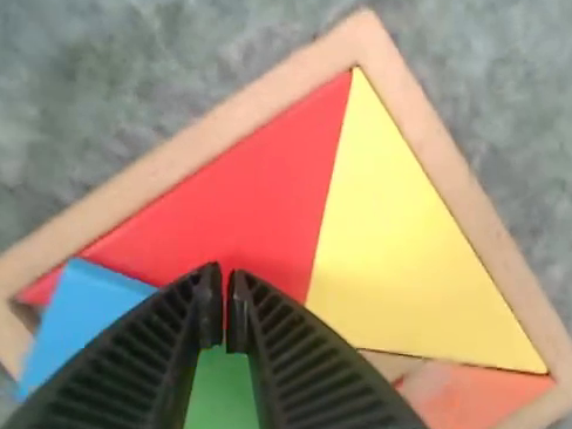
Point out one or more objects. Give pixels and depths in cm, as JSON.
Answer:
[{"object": "square wooden tray", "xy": [458, 192], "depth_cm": 13.7}, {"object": "red triangle", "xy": [243, 211], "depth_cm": 12.9}, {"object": "yellow triangle", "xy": [406, 257], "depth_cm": 13.7}]

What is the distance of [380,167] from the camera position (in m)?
0.13

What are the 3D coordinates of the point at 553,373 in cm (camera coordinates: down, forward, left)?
(4.3, 14.7, -7.2)

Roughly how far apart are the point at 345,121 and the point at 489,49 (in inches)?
1.77

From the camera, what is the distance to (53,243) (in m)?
0.12

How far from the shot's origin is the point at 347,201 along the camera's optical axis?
132 millimetres

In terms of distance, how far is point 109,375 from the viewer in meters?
0.09

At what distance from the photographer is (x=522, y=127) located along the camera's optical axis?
0.474 feet

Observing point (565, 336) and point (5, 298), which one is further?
point (565, 336)

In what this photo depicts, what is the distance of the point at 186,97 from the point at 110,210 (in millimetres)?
34

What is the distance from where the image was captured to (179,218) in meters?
0.13

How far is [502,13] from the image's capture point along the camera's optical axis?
0.457 ft

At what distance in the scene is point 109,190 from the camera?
0.407 feet

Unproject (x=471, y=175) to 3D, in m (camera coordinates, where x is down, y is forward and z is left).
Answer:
(-0.010, 0.137, -0.047)

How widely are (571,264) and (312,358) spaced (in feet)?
0.31

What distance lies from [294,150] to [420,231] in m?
0.04
